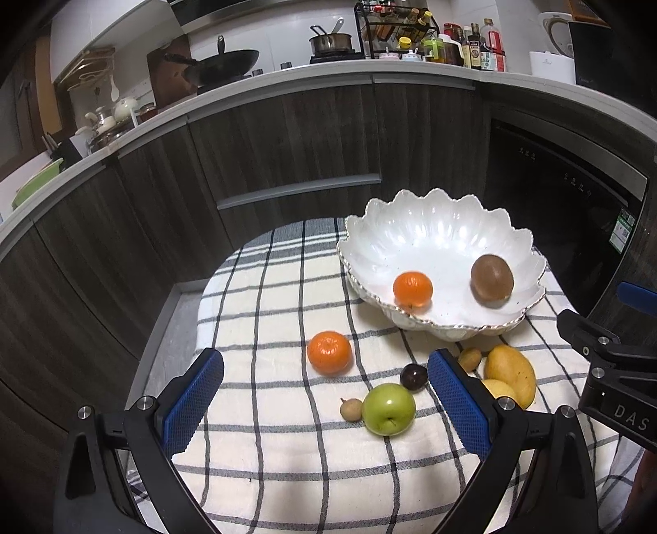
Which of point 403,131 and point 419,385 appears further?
point 403,131

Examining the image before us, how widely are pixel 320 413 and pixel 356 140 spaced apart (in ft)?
2.486

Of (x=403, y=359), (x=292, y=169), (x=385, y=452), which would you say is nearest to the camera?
(x=385, y=452)

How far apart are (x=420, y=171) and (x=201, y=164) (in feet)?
2.493

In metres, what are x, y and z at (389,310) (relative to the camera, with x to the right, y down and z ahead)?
(0.061, 0.030, 0.234)

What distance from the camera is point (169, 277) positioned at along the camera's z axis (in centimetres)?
105.2

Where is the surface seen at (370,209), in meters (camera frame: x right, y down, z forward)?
(0.072, -0.112, 0.385)

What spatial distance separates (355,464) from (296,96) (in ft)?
2.742

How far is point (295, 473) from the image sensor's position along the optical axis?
18.2 cm

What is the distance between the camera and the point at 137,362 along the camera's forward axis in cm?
74.8

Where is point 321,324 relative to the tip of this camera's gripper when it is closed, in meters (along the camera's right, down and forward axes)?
(-0.005, 0.022, 0.184)

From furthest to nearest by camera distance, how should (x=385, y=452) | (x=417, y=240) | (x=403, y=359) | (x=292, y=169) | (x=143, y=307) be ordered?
1. (x=143, y=307)
2. (x=292, y=169)
3. (x=417, y=240)
4. (x=403, y=359)
5. (x=385, y=452)

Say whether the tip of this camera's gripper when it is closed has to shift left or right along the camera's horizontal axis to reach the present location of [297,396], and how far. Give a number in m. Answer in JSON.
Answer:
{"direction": "left", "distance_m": 0.029}

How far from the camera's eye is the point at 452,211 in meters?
0.383

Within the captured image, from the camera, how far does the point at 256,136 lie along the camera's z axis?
2.245 ft

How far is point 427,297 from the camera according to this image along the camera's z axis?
10.69 inches

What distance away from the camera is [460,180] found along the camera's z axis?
0.791 m

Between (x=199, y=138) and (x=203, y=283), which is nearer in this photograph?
(x=199, y=138)

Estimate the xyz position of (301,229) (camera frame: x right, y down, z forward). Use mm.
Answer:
(-48, -99, 490)

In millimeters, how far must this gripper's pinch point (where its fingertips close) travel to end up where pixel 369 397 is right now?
102

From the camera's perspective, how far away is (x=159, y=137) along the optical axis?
0.622 metres

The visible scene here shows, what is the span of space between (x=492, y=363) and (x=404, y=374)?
0.095m

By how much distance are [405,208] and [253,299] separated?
0.284m

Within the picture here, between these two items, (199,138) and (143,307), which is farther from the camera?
(143,307)

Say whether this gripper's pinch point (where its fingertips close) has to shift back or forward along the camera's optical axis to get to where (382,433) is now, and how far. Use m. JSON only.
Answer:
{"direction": "forward", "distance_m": 0.056}

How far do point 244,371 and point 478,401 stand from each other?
265 millimetres

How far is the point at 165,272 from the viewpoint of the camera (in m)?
1.027
